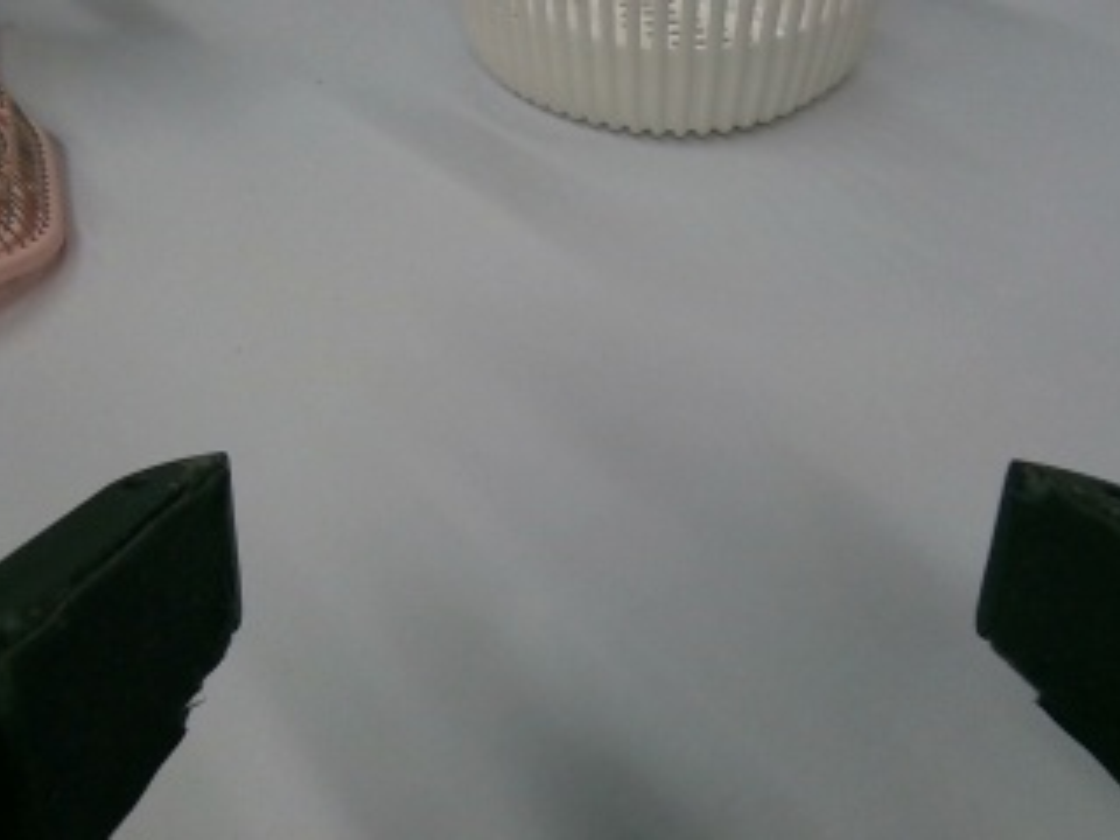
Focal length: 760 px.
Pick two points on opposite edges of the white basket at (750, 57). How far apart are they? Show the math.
Physical span ≈ 12.3 cm
Edge pixels: (484, 66), (852, 66)
Apparent span = 852 - 484 = 368 px
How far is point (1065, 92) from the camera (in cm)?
24.2
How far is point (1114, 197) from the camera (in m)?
0.212
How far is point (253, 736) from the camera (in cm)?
15.0
